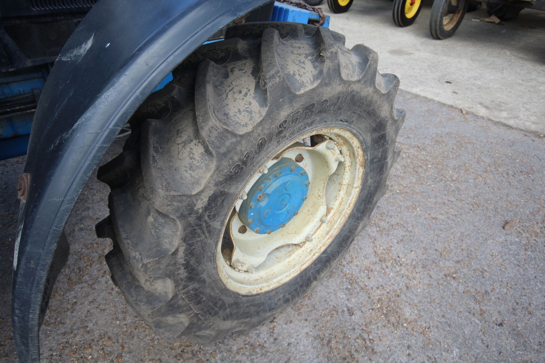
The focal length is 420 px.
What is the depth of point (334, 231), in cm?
161.7
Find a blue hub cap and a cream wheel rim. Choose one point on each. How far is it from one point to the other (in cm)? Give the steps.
Blue hub cap: at (275, 197), depth ≈ 136.3 cm
Cream wheel rim: at (304, 223), depth ≈ 162.3 cm
Gap across the image ≈ 15.9 cm
Depth gap = 162.3 - 136.3 = 26.0 cm
Straight-line distance = √(gap across the image² + depth gap²) = √(15.9² + 26.0²) = 30.5 cm
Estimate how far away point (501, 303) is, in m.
1.717
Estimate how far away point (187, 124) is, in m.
1.006
